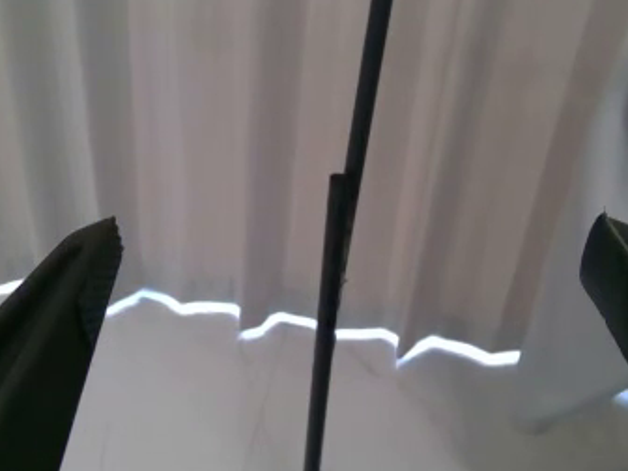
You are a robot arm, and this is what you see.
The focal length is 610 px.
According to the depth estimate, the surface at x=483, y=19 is 1.22 m from the camera.
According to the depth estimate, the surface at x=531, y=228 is 1.41 m from the camera.
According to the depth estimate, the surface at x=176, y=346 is 1.49 m from the camera.
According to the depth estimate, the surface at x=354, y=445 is 1.29 m from the camera.
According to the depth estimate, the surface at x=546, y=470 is 1.29 m from the camera.
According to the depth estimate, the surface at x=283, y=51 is 1.31 m from the camera.
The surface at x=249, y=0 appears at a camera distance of 1.25 m.
